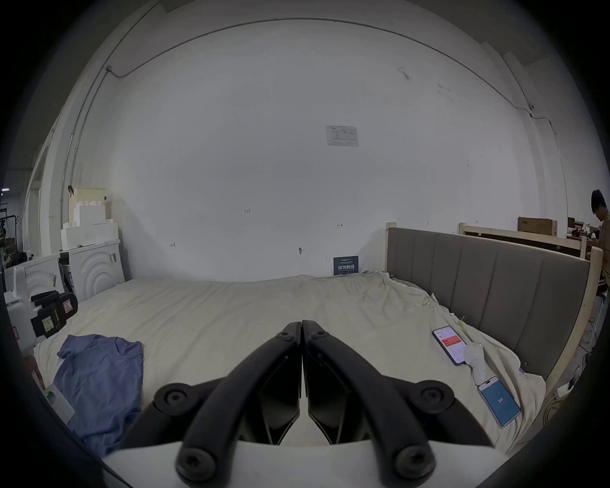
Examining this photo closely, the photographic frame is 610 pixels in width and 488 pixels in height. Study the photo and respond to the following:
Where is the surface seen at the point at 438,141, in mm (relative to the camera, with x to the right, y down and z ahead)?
(1152, -891, 1112)

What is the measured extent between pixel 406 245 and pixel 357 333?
1.896ft

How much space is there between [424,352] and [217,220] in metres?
1.298

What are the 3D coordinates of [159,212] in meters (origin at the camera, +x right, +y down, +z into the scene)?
(-1.150, -0.252, 1.108)

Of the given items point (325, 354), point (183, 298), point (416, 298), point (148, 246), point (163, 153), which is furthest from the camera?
point (148, 246)

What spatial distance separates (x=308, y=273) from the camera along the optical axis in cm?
121.4

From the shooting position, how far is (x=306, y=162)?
1116 mm

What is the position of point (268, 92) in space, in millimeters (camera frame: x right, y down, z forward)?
(-270, -1131, 1016)

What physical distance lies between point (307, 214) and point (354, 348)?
2.865ft

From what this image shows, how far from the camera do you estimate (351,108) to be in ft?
3.491

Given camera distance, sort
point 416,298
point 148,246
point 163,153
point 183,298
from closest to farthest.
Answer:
point 416,298
point 183,298
point 163,153
point 148,246

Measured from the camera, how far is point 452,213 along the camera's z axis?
3.946ft

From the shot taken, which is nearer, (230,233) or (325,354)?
(325,354)

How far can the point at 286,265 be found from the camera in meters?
1.201

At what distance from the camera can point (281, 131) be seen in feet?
3.526

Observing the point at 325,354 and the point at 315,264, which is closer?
the point at 325,354

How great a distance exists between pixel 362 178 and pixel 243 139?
869mm

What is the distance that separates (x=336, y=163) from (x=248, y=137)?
63.3 cm

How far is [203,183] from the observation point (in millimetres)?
1101

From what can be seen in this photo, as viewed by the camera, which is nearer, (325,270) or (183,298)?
(183,298)

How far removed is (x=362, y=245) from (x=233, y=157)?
107.9 centimetres

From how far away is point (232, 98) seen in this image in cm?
100.5

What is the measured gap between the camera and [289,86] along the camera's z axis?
1015 mm
